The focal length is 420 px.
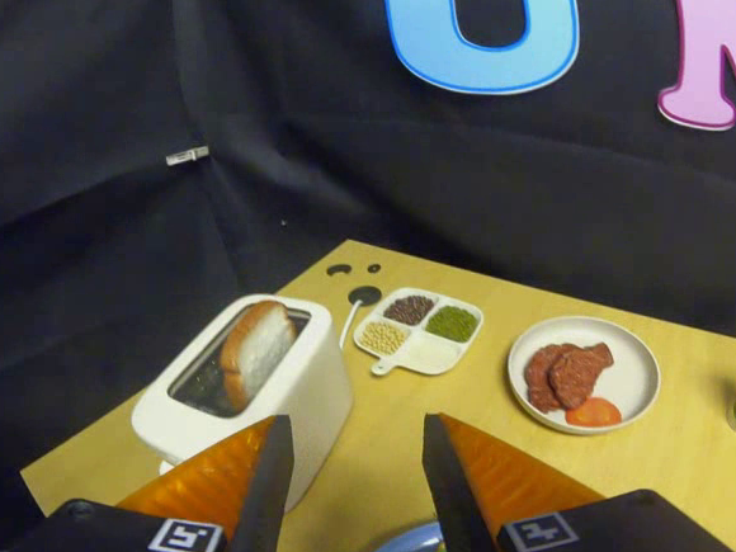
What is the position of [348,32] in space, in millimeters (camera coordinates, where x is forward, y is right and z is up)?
(568, -30, 454)

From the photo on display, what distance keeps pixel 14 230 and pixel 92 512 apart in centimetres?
76.7

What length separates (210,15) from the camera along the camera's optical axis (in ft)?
2.126

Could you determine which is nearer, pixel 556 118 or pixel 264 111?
pixel 556 118

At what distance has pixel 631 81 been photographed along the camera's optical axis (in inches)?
15.65

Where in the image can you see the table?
(717, 472)

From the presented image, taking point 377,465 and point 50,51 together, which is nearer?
point 377,465

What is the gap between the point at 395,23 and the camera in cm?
51.9

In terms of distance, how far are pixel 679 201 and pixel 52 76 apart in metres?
1.051

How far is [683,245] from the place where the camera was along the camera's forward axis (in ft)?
1.565

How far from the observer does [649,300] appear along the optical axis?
0.555 metres

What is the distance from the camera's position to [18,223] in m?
0.551

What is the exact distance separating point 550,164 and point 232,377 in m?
0.514

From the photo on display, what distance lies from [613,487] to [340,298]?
0.493 metres

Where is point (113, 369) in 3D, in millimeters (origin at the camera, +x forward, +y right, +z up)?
(776, -559, -244)

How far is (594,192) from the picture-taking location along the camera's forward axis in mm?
520

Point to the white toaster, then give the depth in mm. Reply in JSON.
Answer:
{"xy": [248, 396], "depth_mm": 294}

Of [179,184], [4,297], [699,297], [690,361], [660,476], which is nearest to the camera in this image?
[660,476]

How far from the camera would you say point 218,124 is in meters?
0.789
